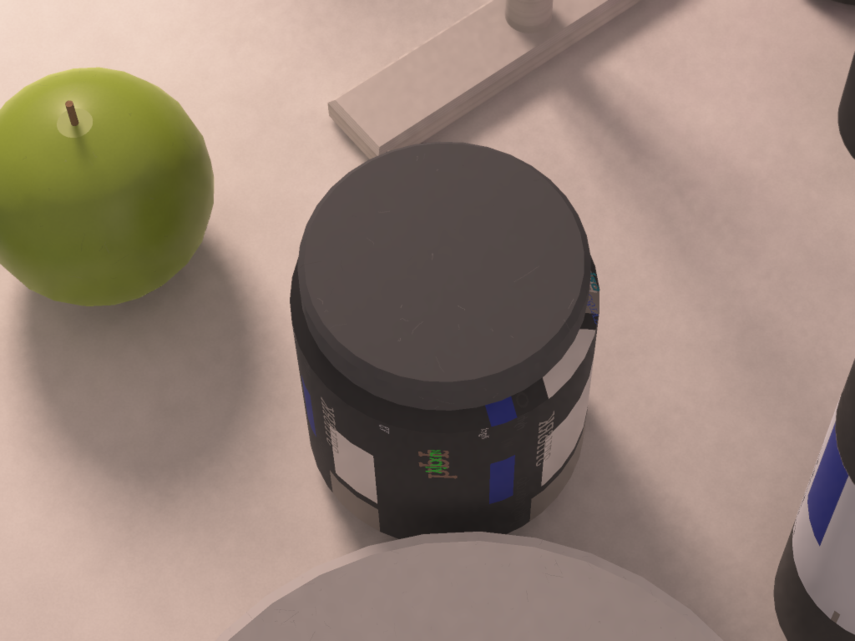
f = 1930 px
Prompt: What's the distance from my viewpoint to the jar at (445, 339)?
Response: 529 mm

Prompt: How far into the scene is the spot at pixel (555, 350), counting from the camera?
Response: 530 mm

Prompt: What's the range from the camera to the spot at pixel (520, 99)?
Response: 699 mm

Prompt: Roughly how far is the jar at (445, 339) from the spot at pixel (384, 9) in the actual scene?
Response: 228 mm

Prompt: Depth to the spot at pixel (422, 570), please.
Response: 576 mm

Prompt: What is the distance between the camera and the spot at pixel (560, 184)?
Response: 680 mm

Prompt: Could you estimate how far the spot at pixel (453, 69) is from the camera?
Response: 691 mm

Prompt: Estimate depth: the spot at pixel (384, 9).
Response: 720 mm

